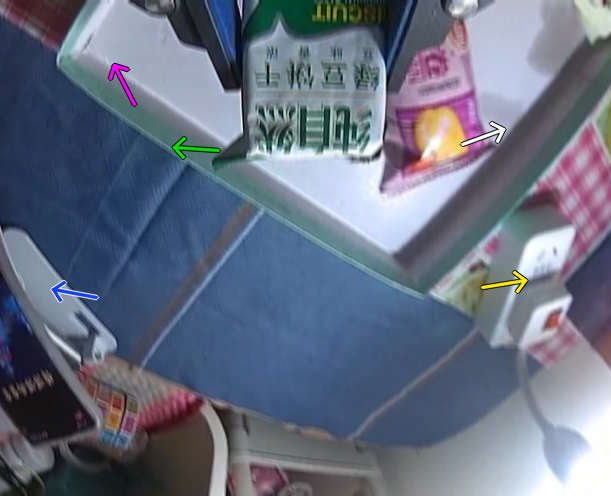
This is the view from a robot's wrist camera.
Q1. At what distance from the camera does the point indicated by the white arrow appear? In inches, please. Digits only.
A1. 8.3

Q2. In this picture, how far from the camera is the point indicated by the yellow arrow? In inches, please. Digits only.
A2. 9.9

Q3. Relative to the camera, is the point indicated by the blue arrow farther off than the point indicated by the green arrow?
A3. Yes.

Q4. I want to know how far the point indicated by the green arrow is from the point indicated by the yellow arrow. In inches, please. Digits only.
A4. 9.4

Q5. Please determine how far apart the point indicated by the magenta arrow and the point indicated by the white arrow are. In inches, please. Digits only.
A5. 8.5

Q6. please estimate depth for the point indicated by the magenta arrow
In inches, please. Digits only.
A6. 6.2

